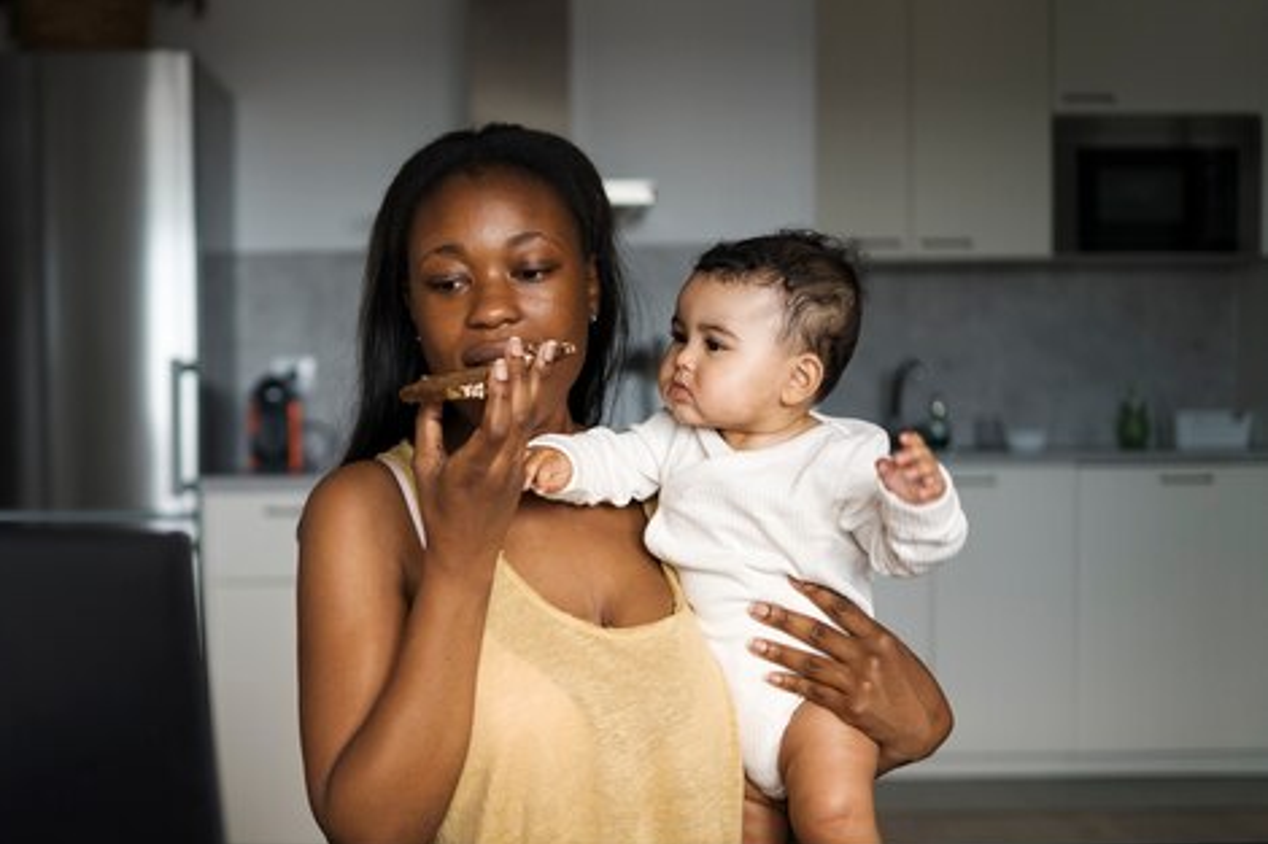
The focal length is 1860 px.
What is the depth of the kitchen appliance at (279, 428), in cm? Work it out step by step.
Opposite edges: (275, 372), (277, 474)
Physical size ≈ 28.8 cm
Size in the image = √((277 - 275)² + (474 - 372)²) = 102 px
Distance from the camera = focal length × physical size / size in the image = 1860 × 28.8 / 102 = 525.2 cm
